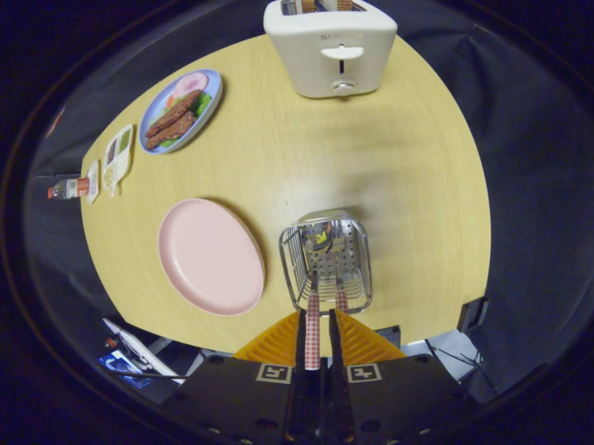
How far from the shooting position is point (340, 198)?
0.816 feet

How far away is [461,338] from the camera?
843mm

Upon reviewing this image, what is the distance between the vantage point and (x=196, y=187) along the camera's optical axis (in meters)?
0.284

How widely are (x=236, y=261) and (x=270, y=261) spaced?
0.173 feet

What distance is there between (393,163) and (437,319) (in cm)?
29.8

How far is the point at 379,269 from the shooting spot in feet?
0.811

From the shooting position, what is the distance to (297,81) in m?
0.182

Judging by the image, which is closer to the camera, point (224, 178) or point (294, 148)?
point (294, 148)

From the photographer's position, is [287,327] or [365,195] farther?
[365,195]

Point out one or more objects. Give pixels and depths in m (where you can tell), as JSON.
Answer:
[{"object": "light wooden table", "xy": [306, 154], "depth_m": 0.249}, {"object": "small divided dish", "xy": [117, 154]}, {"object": "white toaster", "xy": [331, 52]}, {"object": "bottle", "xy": [69, 188]}, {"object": "wire cutlery holder", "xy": [326, 259]}, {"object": "bare pink plate", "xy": [210, 256], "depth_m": 0.287}]

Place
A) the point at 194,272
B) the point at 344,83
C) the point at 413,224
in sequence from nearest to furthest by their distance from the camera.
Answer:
the point at 344,83 < the point at 413,224 < the point at 194,272

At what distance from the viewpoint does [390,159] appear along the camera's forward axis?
229 mm

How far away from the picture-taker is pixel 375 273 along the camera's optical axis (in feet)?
0.815

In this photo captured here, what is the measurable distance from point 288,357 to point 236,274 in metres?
0.223

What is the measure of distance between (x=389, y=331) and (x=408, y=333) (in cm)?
4.2

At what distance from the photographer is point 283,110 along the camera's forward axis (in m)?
0.243

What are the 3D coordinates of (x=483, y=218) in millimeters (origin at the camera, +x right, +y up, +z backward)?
(288, 9, -207)

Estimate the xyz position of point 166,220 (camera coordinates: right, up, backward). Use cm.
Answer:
(-21.1, 0.4, -26.6)
